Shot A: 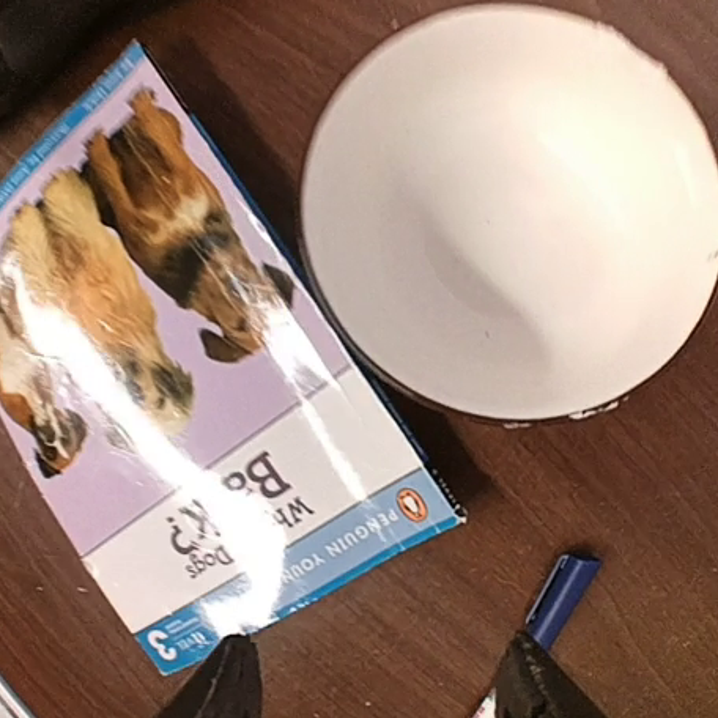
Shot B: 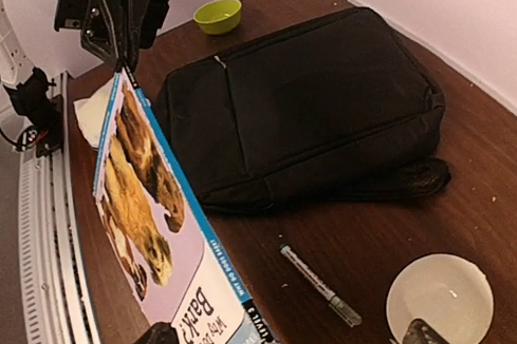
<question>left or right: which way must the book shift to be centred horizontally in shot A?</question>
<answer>right</answer>
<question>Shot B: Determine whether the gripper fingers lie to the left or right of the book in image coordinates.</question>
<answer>right</answer>
